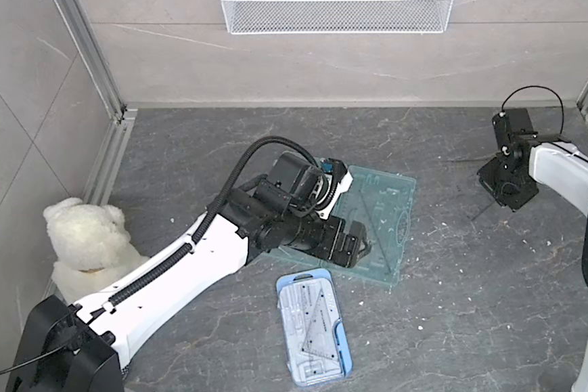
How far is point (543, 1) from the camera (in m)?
1.051
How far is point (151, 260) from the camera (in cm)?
50.5
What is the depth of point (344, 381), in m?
0.823
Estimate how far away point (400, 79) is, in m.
1.210
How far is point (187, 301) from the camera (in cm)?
51.4
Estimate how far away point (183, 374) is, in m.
0.836
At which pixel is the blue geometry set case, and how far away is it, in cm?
(318, 345), 84.9 cm
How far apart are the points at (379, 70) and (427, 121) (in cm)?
17.3
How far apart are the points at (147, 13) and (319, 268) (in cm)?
65.4
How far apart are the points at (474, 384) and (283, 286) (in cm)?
36.5
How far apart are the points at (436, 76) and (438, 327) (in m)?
0.591
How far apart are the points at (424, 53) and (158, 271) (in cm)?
84.0
